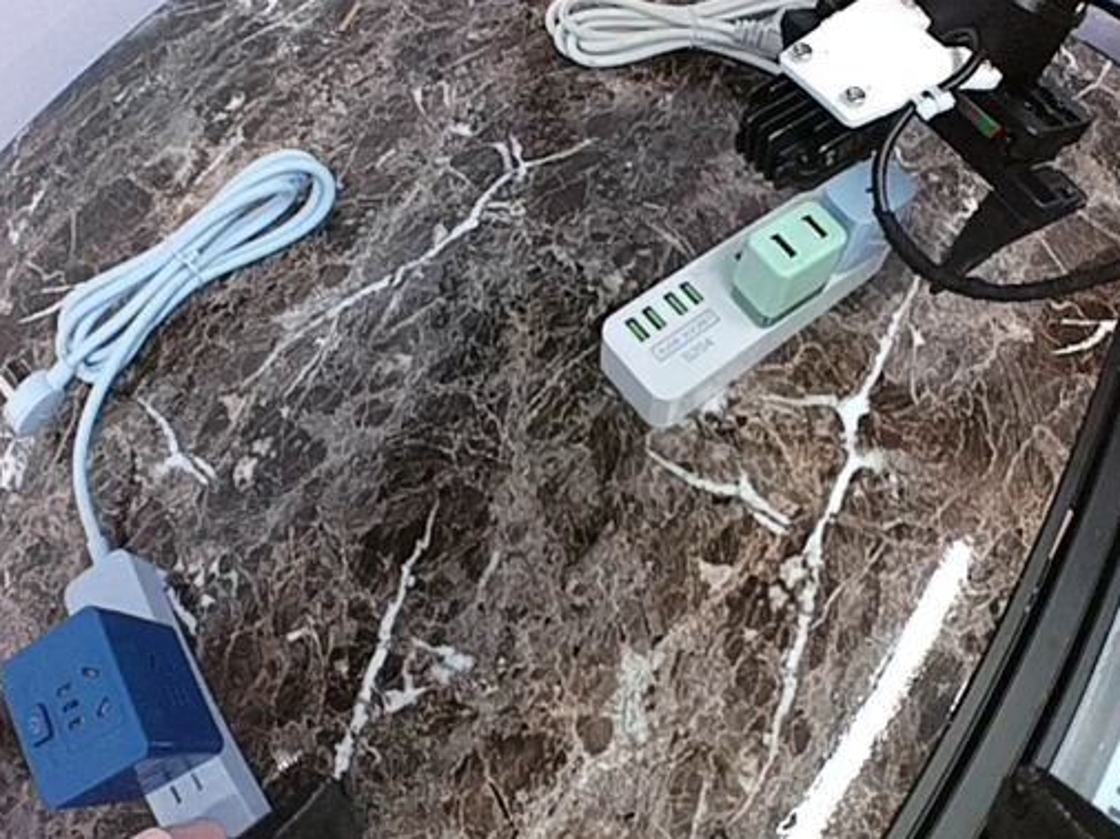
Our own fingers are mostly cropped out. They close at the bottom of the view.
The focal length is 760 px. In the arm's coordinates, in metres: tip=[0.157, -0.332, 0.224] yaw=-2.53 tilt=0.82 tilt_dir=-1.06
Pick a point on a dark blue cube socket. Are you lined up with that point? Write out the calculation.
Dark blue cube socket: pixel (100, 700)
Going straight down, the gripper lands at: (625, 762)
Error right in the picture ~ -0.185 m
Error up in the picture ~ 0.005 m
Picture right, in the arm's axes = (cos(yaw), sin(yaw)) = (cos(-2.53), sin(-2.53)) = (-0.819, -0.574)
Picture up, in the arm's axes = (-sin(yaw), cos(yaw)) = (0.574, -0.819)
Move = error right * picture right + error up * picture up = -0.185 * (-0.819, -0.574) + 0.005 * (0.574, -0.819) = (0.154, 0.102) m
Goal = tip + move = (0.157, -0.332) + (0.154, 0.102) = (0.311, -0.230) m
Length of the move = sqrt(0.154**2 + 0.102**2) = 0.185 m
Lined up (within 0.02 m)? 0.185 >= 0.02, so no
